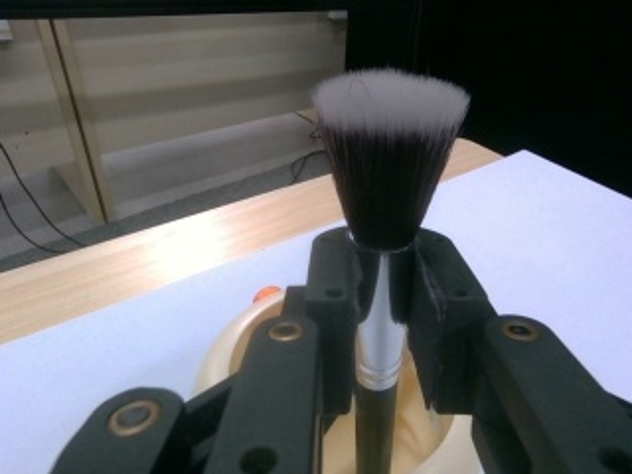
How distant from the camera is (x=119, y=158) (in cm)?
149.9

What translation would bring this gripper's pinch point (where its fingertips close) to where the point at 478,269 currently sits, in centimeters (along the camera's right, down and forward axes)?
(11.9, 1.9, 23.3)

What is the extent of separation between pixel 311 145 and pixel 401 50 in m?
0.84

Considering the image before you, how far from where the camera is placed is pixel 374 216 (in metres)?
0.08

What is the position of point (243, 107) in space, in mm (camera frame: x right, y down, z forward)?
(-261, -473, 1581)

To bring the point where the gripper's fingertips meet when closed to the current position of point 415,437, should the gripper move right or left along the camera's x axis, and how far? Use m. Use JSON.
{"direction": "right", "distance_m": 0.031}

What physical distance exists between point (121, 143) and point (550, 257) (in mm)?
1315

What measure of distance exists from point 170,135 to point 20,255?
0.57 metres

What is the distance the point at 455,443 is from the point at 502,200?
0.38 metres

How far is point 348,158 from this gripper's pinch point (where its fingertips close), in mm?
43

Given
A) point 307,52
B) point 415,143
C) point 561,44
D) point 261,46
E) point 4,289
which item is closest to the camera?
point 415,143

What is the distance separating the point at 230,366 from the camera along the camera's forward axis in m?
0.14

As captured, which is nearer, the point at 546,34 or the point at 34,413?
the point at 34,413

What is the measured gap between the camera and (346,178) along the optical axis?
3.15 inches

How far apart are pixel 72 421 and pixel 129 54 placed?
1253 mm

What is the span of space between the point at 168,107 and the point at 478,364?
1479 millimetres

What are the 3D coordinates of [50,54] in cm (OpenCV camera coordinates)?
(-67.0, -46.3, 111.3)

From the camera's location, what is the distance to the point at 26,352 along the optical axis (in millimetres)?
256

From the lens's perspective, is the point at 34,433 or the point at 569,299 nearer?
the point at 34,433

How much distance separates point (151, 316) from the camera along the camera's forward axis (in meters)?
0.28

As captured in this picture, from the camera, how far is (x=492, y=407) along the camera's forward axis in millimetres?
68

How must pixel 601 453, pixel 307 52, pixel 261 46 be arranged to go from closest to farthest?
1. pixel 601 453
2. pixel 261 46
3. pixel 307 52

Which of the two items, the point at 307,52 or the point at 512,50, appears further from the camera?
the point at 307,52

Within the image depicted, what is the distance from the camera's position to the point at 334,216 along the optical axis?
431 mm

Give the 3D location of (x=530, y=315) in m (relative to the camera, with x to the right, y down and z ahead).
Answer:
(0.158, 0.058, 0.308)

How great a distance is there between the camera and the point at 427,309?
8.0cm

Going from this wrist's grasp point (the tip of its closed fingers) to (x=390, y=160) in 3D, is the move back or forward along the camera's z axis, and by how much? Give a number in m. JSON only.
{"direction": "back", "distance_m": 0.038}
